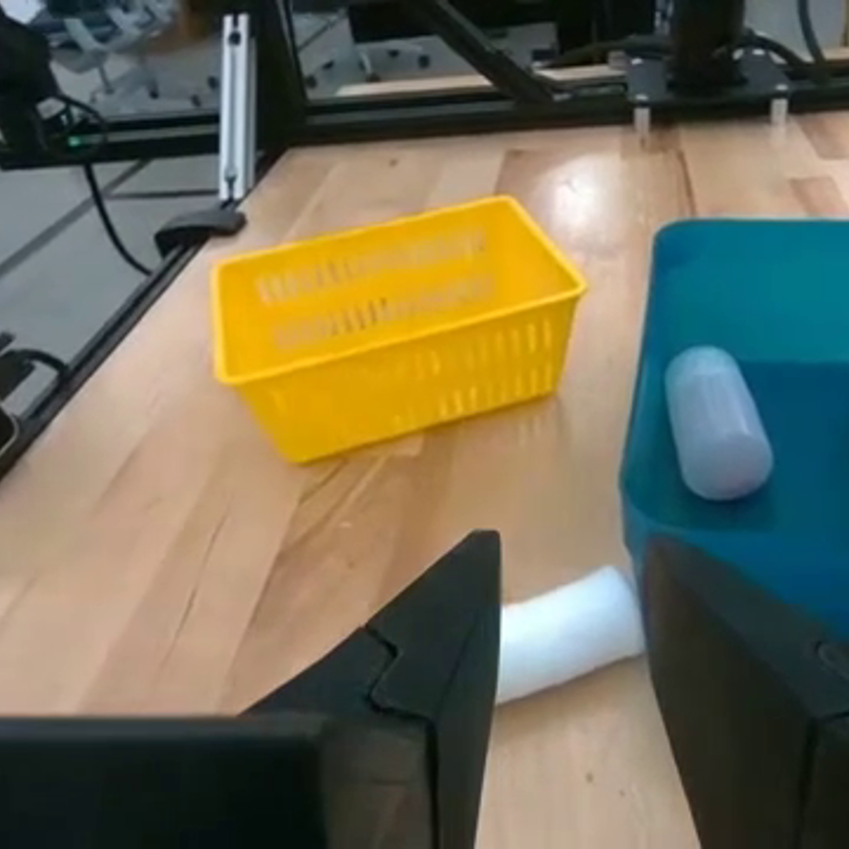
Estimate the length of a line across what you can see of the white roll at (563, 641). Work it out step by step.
Real size ≈ 2.7 cm
Endpoints: (545, 594), (577, 678)
Apparent size = √((577 − 545)² + (678 − 594)²) = 90 px
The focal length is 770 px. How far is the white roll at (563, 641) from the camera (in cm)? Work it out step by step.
Depth = focal length × real size ÷ apparent size = 770 × 2.7 ÷ 90 = 23.1 cm
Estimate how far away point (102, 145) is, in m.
0.701
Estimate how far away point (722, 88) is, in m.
0.612
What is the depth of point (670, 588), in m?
0.095
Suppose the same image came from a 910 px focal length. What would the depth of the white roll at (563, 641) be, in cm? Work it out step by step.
Depth = focal length × real size ÷ apparent size = 910 × 2.7 ÷ 90 = 27.3 cm
